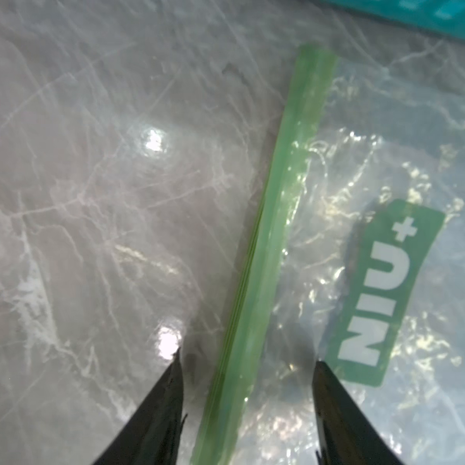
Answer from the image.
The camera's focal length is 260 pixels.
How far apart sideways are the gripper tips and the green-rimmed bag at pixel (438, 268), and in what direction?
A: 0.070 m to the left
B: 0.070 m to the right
B
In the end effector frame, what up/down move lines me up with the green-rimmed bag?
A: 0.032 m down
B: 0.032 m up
B
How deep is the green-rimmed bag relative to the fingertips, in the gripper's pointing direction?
0.018 m
